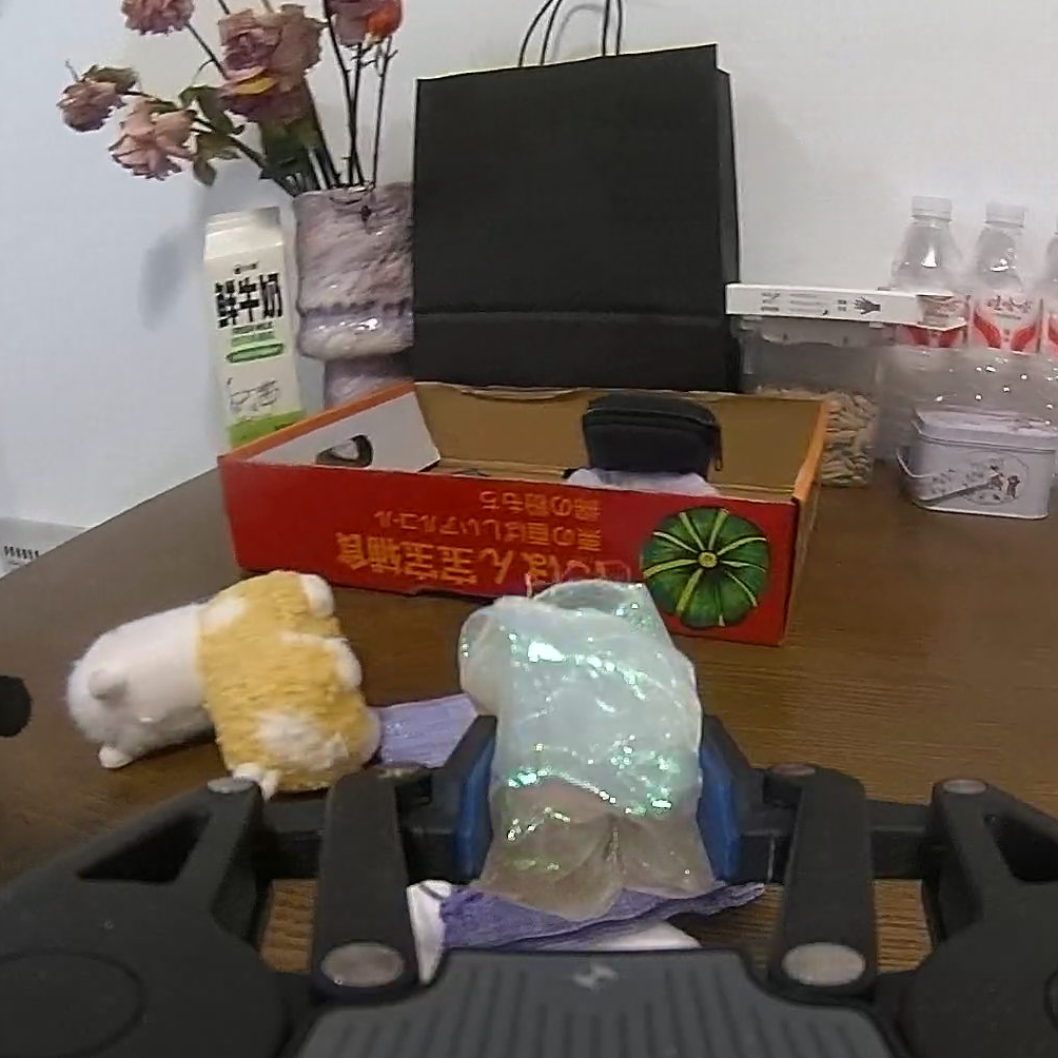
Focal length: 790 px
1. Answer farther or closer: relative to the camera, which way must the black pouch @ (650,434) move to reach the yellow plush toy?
closer
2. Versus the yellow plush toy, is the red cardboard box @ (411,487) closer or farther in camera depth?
farther
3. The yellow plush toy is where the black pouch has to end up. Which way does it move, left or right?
left
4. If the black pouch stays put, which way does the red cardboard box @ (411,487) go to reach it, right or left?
right
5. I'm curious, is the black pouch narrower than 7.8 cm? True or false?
True
